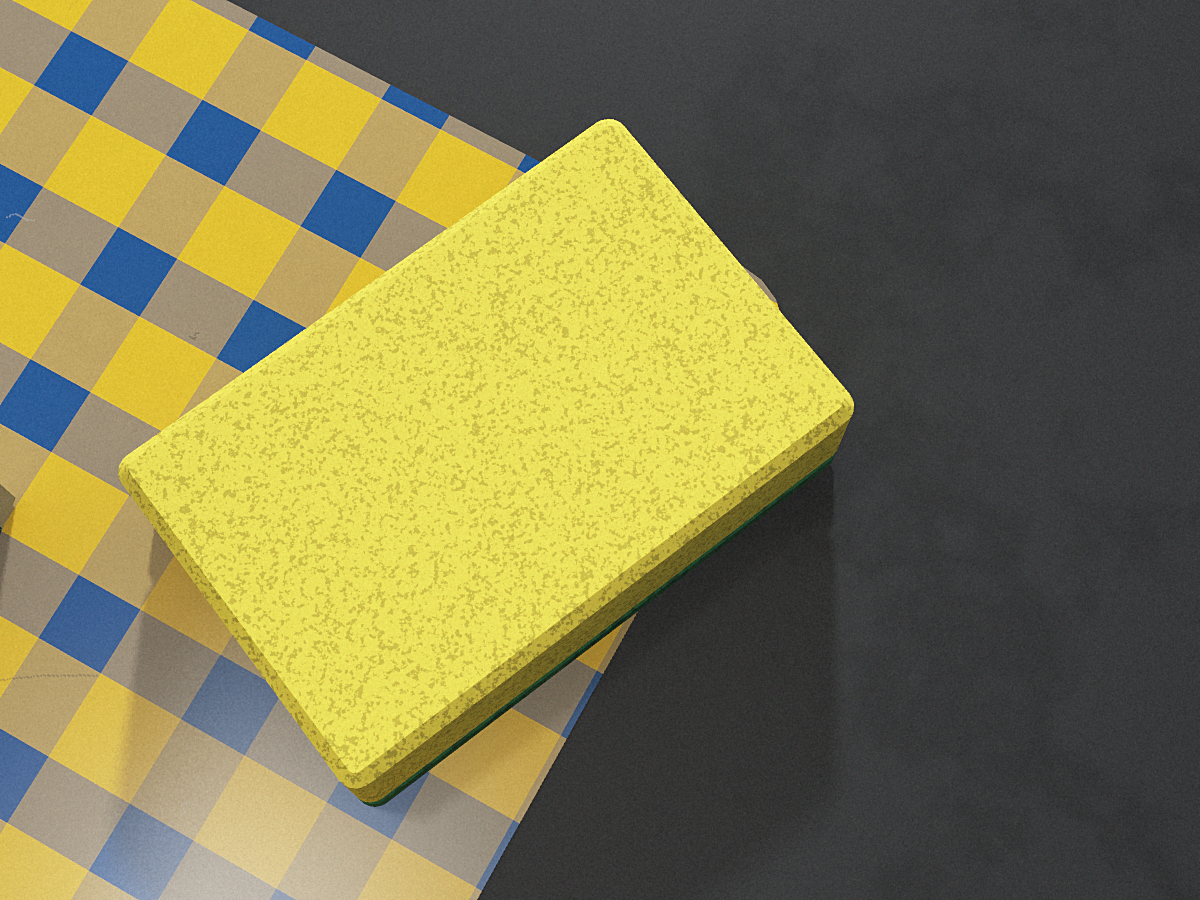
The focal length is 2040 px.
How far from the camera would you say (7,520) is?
1.109 ft

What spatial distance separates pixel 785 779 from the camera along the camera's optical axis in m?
0.33

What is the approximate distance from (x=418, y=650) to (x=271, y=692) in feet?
0.13

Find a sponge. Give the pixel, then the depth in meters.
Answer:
(489,459), 0.310 meters

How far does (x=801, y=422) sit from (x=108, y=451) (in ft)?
0.38

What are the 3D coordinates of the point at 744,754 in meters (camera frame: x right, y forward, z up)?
(0.023, 0.329, -0.049)

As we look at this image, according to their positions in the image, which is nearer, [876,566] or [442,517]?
[442,517]

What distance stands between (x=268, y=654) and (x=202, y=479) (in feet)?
0.10

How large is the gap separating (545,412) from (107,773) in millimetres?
92

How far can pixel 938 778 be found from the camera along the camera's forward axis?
12.90 inches

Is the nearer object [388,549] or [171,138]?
[388,549]

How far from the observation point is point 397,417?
0.31 metres

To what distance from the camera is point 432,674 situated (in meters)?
0.30

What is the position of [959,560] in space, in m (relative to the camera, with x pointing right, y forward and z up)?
(0.060, 0.337, -0.018)

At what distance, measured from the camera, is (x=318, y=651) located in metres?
0.30

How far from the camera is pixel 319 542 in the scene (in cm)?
30.6

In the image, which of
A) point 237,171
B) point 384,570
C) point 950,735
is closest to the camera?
point 384,570

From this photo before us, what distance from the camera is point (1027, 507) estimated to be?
34.0 cm
